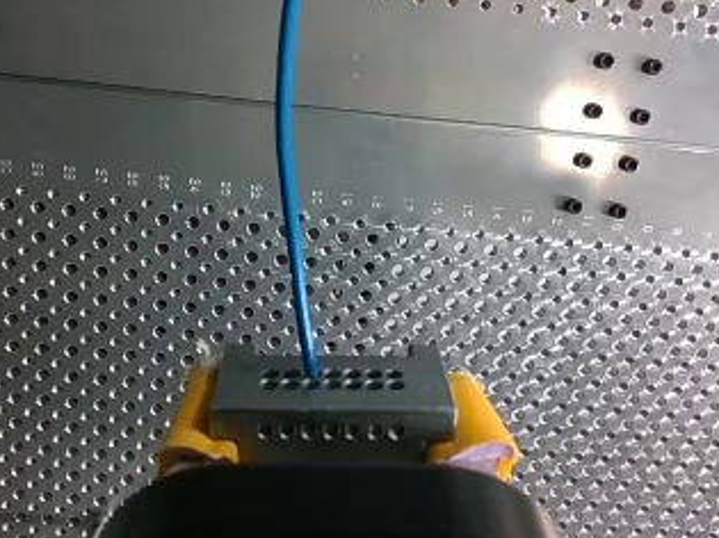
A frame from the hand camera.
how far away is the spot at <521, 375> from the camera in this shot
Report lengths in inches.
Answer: 19.4in.
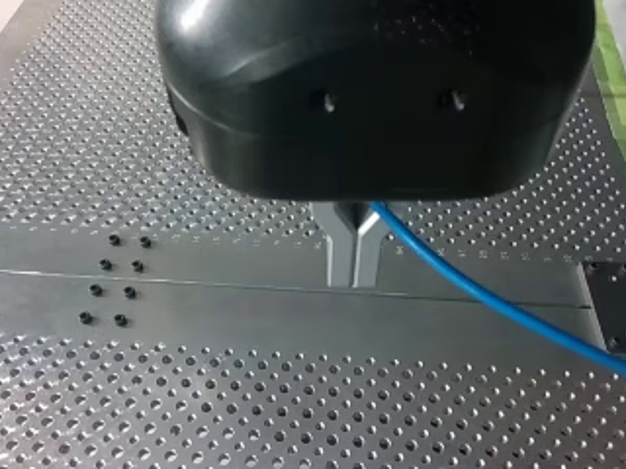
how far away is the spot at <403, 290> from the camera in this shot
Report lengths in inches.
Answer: 21.4in.
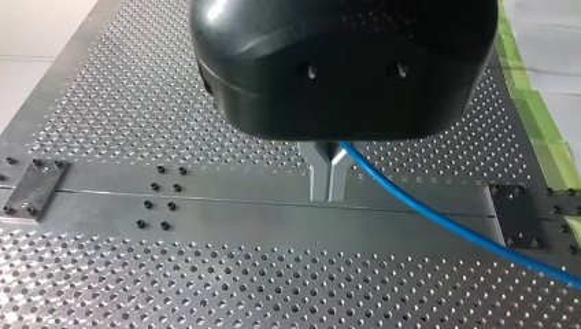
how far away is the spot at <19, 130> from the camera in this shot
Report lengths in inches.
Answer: 24.5in.
